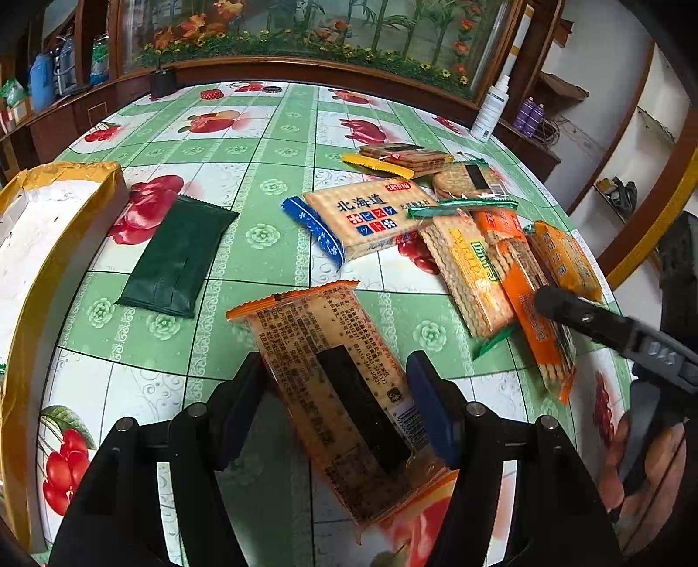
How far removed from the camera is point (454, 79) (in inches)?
36.32

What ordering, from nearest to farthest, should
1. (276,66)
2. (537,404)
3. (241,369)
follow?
(241,369) < (537,404) < (276,66)

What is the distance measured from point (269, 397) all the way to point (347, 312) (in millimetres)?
55

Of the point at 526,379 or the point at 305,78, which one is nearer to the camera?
the point at 526,379

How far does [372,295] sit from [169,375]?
12.2cm

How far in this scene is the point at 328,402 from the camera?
0.326ft

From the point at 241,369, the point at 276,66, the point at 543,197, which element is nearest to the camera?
the point at 241,369

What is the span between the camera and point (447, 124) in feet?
1.532

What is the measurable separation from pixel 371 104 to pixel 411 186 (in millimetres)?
326

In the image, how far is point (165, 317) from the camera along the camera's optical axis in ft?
0.410

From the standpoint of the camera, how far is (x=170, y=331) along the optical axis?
121 millimetres

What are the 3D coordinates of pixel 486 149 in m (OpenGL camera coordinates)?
(0.309, 0.277, -0.433)

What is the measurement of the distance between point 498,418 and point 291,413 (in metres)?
0.075

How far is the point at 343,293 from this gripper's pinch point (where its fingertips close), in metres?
0.031

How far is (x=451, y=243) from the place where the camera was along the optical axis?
160mm

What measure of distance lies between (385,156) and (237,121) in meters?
0.205

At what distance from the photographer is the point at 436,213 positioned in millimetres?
171

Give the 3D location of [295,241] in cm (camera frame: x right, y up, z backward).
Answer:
(-2.6, 2.9, -17.4)

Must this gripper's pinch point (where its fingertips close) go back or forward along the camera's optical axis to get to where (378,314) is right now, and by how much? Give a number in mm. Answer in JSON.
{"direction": "forward", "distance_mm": 22}

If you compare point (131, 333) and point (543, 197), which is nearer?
point (131, 333)

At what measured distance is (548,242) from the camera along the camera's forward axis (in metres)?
0.204

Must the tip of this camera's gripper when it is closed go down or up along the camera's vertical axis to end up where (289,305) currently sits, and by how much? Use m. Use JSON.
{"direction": "up", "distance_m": 0.026}

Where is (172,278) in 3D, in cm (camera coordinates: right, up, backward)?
(-9.1, 0.4, -13.2)

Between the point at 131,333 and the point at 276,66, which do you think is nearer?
the point at 131,333

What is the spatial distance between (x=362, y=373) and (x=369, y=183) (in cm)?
14.8

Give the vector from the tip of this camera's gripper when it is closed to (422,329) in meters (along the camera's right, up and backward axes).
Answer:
(0.052, 0.009, -0.022)

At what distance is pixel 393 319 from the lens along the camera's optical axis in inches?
6.03
